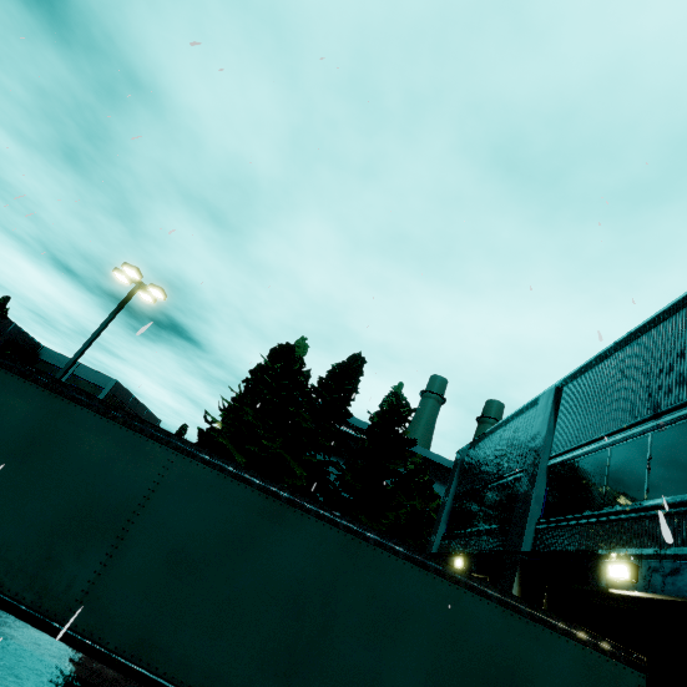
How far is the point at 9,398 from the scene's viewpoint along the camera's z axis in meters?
5.88

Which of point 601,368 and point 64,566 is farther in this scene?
point 601,368

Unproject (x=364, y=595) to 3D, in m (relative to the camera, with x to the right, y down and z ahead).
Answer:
(0.28, 3.28, 5.00)

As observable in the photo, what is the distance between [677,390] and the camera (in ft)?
23.4

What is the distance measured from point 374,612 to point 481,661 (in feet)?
4.75

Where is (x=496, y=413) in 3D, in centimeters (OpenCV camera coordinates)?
(1899, 880, 4832)

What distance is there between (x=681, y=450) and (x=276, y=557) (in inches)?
272

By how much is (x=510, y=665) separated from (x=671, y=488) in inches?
163

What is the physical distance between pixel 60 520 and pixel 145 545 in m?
1.15

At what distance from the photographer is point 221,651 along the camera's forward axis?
4618 mm

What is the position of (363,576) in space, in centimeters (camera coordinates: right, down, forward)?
(27, 309, 510)

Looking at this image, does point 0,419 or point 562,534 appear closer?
point 0,419

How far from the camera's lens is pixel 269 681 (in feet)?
14.8

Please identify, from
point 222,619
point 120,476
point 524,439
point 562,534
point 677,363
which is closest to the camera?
point 222,619

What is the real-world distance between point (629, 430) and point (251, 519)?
24.9 feet

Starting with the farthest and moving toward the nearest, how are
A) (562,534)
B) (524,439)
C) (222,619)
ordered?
(524,439) > (562,534) > (222,619)

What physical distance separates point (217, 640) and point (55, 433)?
3.57 m

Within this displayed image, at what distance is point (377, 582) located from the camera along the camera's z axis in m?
5.08

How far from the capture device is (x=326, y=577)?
5.07m

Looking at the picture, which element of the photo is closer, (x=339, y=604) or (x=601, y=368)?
(x=339, y=604)

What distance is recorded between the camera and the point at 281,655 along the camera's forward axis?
4639 millimetres

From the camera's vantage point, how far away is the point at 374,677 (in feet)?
15.1

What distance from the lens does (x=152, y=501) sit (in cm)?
535
